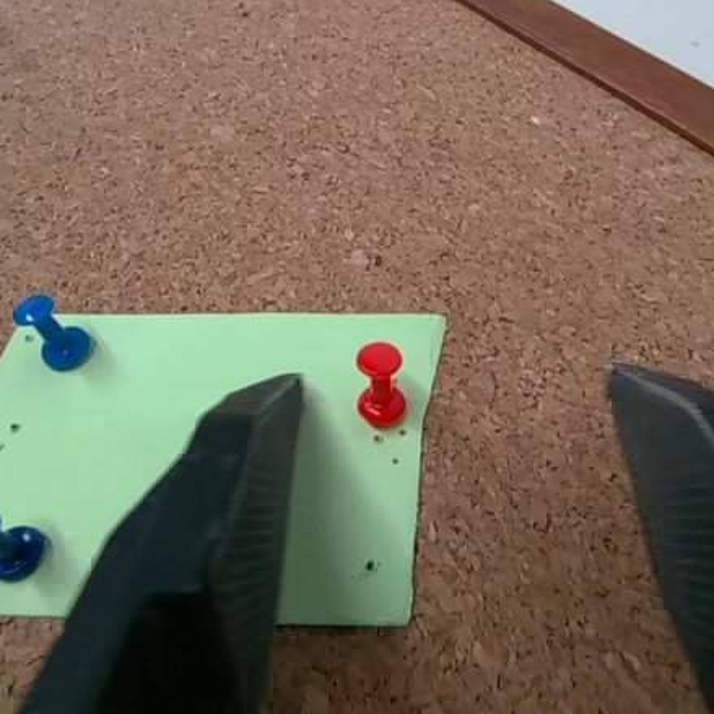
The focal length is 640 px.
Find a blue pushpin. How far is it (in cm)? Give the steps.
Location: (69, 343)
Endpoints: (20, 302), (81, 363)
Apparent size = sqrt((81 - 20)**2 + (363 - 302)**2) = 86 px
Actual size ~ 1.4 cm
Distance from the camera = focal length * actual size / apparent size = 640 * 1.4 / 86 = 10.4 cm
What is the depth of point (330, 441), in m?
0.103
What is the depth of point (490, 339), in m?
0.114
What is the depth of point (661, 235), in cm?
12.7
